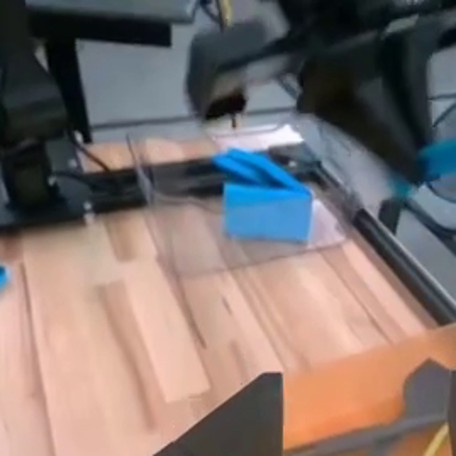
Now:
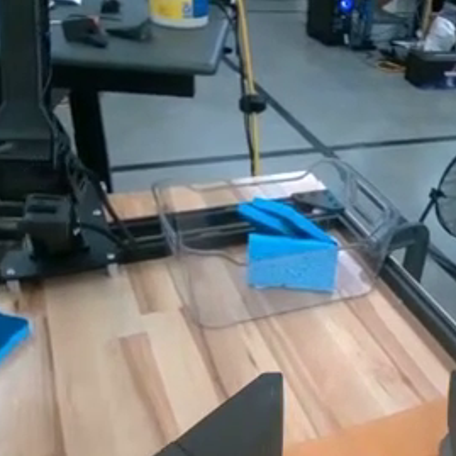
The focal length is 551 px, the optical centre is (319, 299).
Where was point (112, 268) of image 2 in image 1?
[89, 217]
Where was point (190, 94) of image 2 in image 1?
[167, 43]
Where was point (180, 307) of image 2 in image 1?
[156, 256]
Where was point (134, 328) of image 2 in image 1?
[111, 276]
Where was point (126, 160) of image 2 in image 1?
[103, 110]
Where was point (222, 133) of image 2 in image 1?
hidden
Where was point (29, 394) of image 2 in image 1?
[8, 337]
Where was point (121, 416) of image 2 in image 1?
[98, 358]
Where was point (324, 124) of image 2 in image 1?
hidden
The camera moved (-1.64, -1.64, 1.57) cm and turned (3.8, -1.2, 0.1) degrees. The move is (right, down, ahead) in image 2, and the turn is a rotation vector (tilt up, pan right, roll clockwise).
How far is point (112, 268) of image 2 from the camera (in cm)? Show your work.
In image 1: (89, 217)
Lens distortion: small
Corrected for the turn = (89, 217) rotated by (-3.8, 1.2, -0.1) degrees = (104, 255)
Disparity in y = 255 - 268 = -13 px
Pixels from centre = 255 - 299 = -44 px
Depth = (focal length × move down - pixels from centre × move ahead) / disparity = (551 × (-1.64) - (-44) × 1.57) / (-13) = (-903.64 - (-69.08)) / (-13) = -834.56 / (-13) = 64.2 cm
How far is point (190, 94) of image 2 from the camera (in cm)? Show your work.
In image 1: (167, 43)
Lens distortion: small
Corrected for the turn = (167, 43) rotated by (-3.8, 1.2, -0.1) degrees = (183, 88)
Disparity in x = 183 - 190 = -7 px, too small to triangulate
Estimated depth ≈ 90.9 cm
